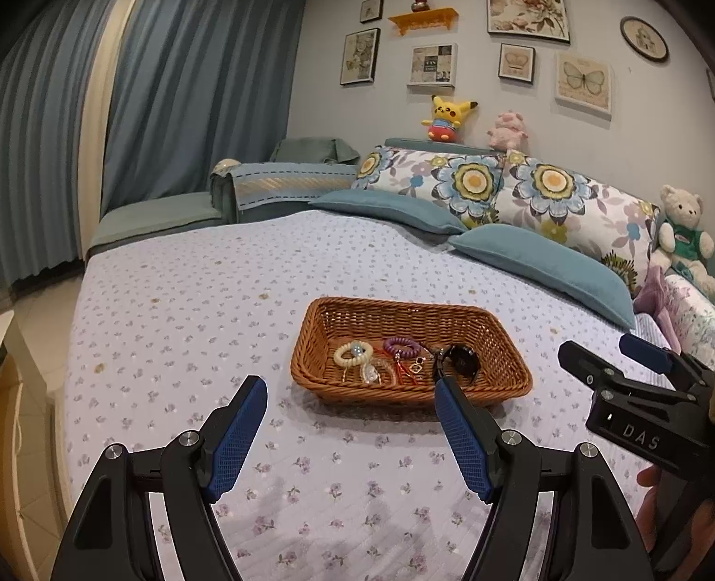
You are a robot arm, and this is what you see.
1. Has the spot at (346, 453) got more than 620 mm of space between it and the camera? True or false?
False
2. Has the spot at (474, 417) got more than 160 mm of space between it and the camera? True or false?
False
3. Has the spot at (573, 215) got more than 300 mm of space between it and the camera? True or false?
True
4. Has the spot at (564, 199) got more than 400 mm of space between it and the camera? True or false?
True
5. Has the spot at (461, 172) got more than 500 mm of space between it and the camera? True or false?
True
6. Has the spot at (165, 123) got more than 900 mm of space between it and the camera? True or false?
True
